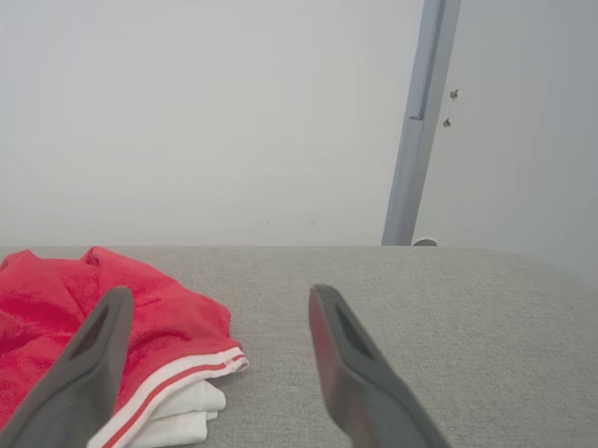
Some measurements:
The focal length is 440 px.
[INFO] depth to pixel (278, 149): 59 cm
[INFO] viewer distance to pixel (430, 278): 41 cm
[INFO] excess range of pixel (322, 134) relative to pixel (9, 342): 40 cm
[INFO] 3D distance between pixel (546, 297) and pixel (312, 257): 20 cm
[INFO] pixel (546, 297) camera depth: 40 cm
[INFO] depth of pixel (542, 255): 77 cm
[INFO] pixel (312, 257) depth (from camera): 43 cm
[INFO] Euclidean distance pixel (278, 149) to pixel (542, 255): 47 cm
